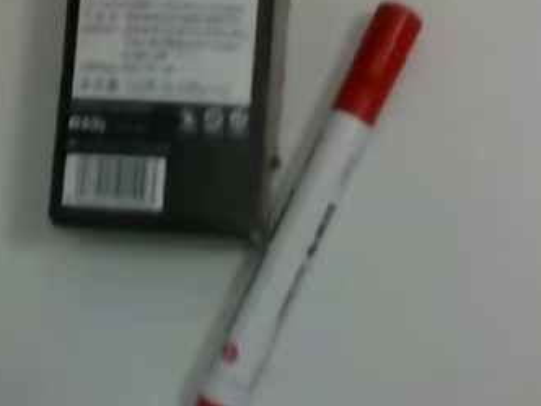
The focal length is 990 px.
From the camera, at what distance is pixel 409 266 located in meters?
0.296

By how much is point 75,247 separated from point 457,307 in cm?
11.9

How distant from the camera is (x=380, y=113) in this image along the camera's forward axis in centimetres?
30.7

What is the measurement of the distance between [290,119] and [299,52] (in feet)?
0.070

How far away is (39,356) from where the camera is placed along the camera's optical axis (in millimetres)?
306

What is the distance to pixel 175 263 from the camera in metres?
0.306

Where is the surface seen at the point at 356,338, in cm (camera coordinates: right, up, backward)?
(2.5, -4.0, -29.4)

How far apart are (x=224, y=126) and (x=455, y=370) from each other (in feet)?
0.316

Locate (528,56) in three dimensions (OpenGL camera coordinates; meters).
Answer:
(0.077, 0.044, -0.308)

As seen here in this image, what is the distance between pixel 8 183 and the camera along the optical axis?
318mm

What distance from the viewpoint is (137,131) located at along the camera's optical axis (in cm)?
29.0

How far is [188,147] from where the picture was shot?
0.287 m

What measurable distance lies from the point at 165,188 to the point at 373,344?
0.076m

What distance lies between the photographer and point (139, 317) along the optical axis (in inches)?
11.96

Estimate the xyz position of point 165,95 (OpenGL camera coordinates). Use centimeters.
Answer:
(-3.1, 3.2, -29.0)

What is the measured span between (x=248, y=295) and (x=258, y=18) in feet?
0.270

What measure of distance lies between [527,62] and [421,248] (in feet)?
0.215

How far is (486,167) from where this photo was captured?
0.301 meters
